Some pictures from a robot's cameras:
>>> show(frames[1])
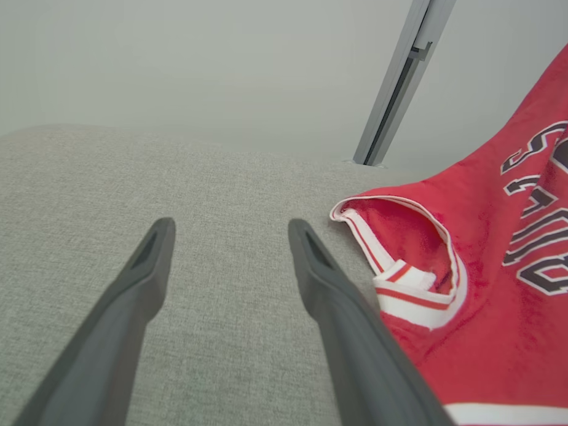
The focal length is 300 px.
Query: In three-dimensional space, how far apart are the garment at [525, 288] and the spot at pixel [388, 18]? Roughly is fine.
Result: approx 53 centimetres
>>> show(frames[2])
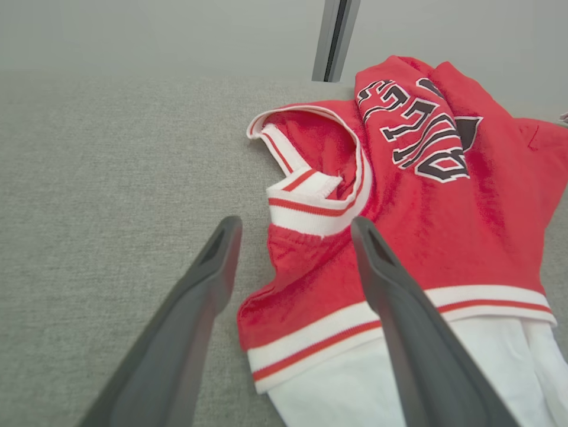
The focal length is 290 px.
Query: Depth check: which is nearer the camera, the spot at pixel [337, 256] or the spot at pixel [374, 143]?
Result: The spot at pixel [337, 256].
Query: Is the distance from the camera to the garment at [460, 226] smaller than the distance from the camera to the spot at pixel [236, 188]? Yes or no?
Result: Yes
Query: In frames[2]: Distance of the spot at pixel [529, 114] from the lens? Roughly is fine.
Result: It's about 34 centimetres away.
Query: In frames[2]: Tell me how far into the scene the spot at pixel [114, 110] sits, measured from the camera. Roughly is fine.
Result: I'd say 26 centimetres.
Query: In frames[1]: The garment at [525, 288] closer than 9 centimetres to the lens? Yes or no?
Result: No
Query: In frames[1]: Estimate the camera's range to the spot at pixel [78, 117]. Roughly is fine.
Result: About 64 centimetres from the camera.
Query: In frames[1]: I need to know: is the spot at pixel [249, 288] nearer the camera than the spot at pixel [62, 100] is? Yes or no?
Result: Yes
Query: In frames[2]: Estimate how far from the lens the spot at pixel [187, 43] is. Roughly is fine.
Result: That's 56 centimetres.
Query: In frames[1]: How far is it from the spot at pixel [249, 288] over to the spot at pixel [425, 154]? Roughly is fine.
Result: I'd say 66 centimetres.
